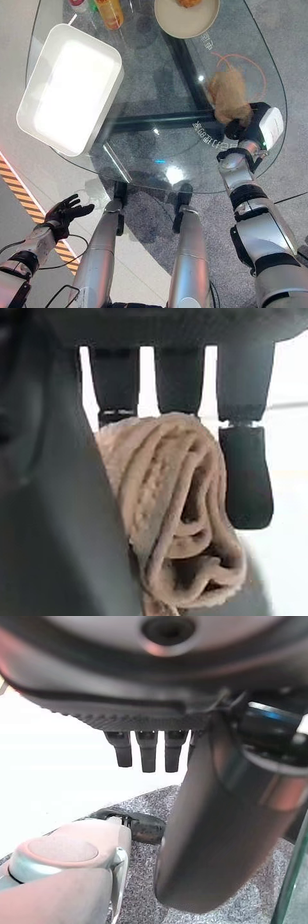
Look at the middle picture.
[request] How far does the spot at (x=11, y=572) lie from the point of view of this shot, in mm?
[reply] Approx. 68 millimeters
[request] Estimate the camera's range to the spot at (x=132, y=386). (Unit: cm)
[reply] Approx. 13.4 centimeters
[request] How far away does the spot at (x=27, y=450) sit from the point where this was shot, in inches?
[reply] Approx. 2.3 inches
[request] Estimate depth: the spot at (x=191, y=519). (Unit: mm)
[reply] Approx. 103 millimeters
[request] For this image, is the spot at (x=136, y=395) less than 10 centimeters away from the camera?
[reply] No
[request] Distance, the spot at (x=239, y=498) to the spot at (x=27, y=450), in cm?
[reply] Approx. 7.6 centimeters
